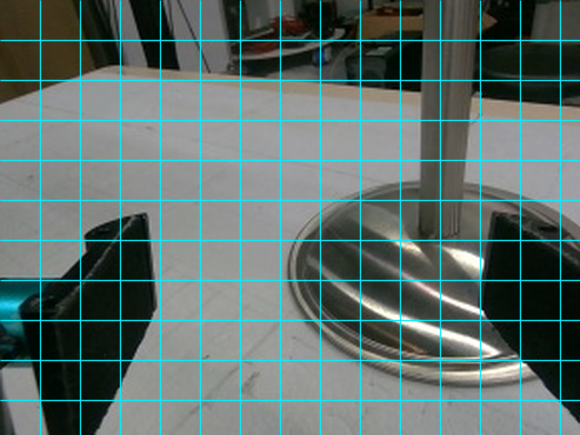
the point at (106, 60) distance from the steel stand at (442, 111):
1715 mm
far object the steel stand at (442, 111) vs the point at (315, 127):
the point at (315, 127)
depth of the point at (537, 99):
994 mm
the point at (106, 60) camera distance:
1626 mm
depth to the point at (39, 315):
61 mm
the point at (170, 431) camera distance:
160 mm
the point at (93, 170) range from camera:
370 mm
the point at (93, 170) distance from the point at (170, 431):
271 mm
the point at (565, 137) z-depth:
311 mm
